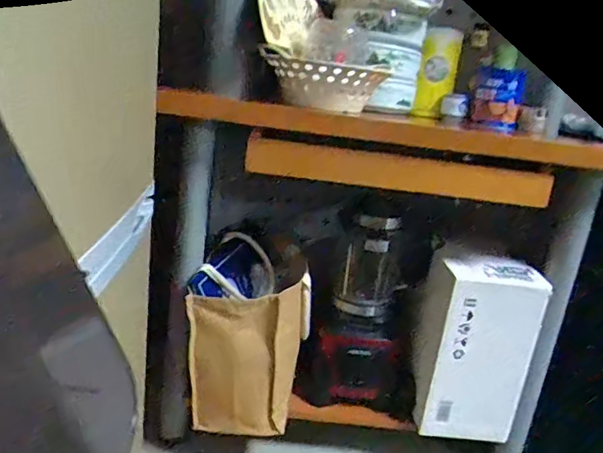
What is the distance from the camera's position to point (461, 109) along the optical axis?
3.946 feet

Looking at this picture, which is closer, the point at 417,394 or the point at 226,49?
the point at 226,49

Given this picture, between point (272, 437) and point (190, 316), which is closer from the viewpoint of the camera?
point (190, 316)

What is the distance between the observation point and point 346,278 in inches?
45.96

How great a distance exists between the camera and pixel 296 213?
1168mm

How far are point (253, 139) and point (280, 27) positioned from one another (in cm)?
24.9

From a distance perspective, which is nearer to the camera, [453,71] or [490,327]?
[490,327]

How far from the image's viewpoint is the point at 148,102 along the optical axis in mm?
733

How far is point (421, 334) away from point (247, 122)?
1.953 ft

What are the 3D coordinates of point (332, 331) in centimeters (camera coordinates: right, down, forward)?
(7.3, 24.7, 124.2)

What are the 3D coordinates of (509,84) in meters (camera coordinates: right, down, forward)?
(0.434, -0.297, 1.099)

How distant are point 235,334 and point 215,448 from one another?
0.872 feet

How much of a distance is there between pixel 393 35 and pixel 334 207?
1.224 feet

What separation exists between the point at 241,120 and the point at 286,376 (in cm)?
54.6

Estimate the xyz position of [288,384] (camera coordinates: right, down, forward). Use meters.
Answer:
(-0.028, 0.335, 1.115)

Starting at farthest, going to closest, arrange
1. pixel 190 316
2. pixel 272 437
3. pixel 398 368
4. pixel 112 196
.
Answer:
pixel 398 368 → pixel 272 437 → pixel 190 316 → pixel 112 196

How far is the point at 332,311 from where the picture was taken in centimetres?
122.2

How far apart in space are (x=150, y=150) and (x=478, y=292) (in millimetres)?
648

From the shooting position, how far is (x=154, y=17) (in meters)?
0.690

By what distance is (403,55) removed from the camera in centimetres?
109.9

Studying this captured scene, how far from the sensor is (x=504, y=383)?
3.390 ft

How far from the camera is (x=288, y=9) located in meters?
1.000

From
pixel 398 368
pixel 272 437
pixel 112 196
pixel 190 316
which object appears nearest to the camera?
pixel 112 196
